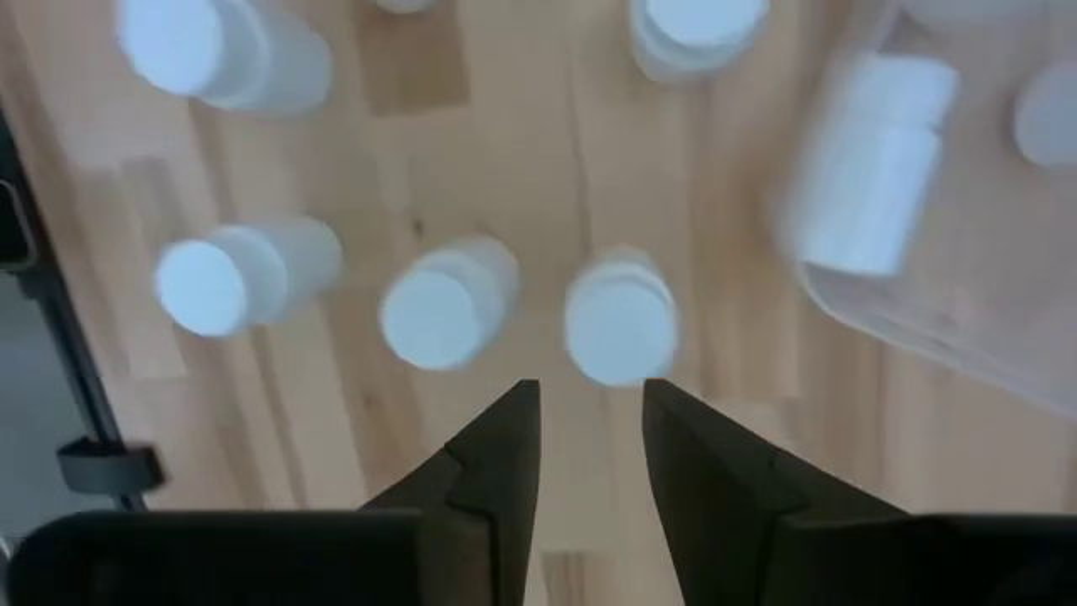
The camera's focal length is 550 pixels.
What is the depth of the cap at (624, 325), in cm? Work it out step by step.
Real size ~ 3.6 cm
Edges: (566, 325), (677, 325)
Size in pixels = 677 - 566 = 111 px
Depth = focal length * real size / size in pixels = 550 * 3.6 / 111 = 17.8 cm
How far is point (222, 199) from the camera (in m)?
0.260
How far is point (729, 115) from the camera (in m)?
0.220
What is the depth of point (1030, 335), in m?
0.226
